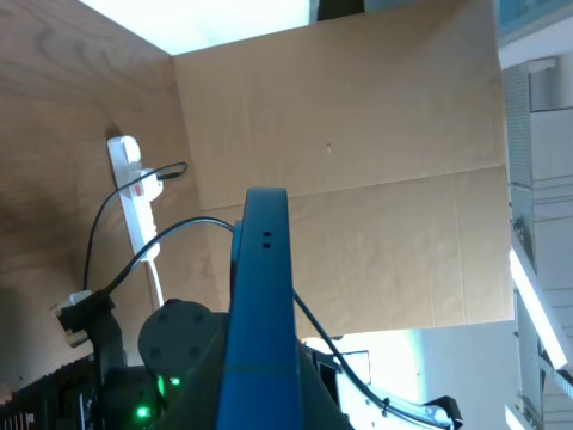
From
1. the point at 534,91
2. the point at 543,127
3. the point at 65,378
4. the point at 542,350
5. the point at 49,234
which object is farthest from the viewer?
the point at 542,350

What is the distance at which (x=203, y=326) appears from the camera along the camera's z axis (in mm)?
280

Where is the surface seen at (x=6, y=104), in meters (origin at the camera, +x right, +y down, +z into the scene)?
(-0.300, -0.118, 0.392)

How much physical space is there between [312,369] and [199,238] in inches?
38.00

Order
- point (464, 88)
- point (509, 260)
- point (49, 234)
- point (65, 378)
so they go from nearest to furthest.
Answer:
point (65, 378) < point (49, 234) < point (464, 88) < point (509, 260)

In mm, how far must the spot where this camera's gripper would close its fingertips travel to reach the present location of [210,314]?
204

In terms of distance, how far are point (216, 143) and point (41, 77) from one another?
566 mm

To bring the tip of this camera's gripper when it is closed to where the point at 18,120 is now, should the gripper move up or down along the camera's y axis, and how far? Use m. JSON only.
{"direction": "up", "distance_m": 0.139}

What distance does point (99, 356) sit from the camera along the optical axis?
1.027 feet

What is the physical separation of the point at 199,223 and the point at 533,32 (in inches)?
93.25

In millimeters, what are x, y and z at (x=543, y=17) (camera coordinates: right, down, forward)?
(1438, -1109, 2263)

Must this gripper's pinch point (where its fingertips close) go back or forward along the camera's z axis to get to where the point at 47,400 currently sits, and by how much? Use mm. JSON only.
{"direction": "forward", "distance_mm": 184}

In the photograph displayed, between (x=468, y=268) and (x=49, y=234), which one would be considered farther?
(x=468, y=268)

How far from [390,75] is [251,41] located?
1.138 feet

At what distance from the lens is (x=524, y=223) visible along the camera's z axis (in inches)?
124.61

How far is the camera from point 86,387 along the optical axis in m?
0.295

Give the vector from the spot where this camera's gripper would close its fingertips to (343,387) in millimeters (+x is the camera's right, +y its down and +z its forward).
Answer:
(61, 131, 280)

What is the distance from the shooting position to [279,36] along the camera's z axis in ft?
3.081

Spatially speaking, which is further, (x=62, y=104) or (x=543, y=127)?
(x=543, y=127)

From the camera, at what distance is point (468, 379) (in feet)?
12.155

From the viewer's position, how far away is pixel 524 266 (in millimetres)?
3148

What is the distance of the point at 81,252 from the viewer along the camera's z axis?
1.611 ft

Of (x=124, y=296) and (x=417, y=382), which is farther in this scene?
(x=417, y=382)

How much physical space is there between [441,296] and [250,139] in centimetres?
64.3

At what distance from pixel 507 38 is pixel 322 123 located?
7.221 feet

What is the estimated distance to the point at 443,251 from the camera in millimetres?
1012

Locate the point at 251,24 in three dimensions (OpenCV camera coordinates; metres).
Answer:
(-0.079, -0.421, 0.852)
